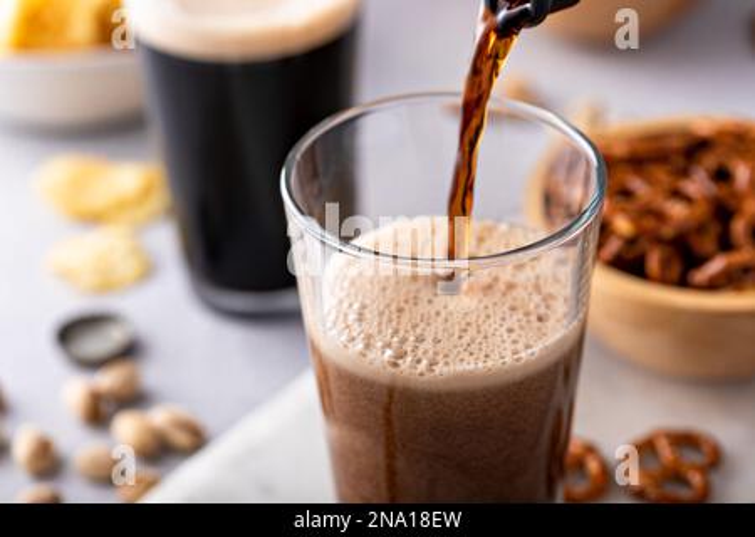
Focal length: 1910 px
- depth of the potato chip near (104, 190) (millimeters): 784
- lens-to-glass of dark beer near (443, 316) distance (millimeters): 518
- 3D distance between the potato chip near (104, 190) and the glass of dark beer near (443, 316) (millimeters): 299
